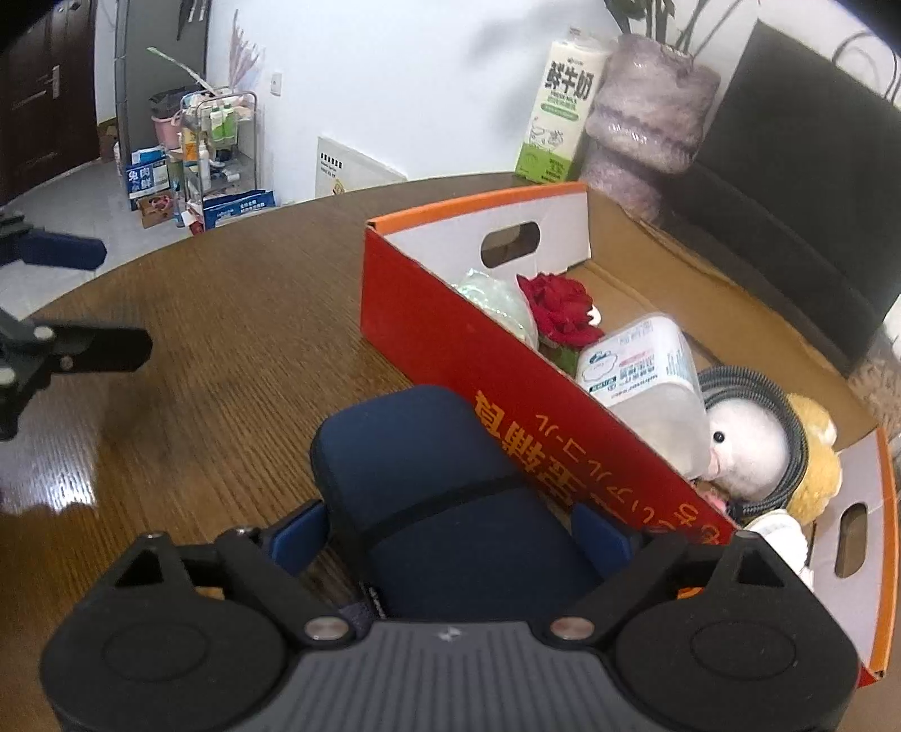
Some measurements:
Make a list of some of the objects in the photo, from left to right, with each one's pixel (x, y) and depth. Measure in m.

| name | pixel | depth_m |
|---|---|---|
| pink bucket | [166, 130] | 1.408 |
| metal storage cart | [218, 152] | 1.225 |
| blue cardboard box | [224, 207] | 1.252 |
| red rose flower | [560, 306] | 0.221 |
| red cardboard box | [572, 447] | 0.156 |
| green white milk carton | [573, 72] | 0.376 |
| clear plastic bottle | [643, 372] | 0.170 |
| coiled gray cable | [718, 384] | 0.200 |
| plush toy | [749, 454] | 0.184 |

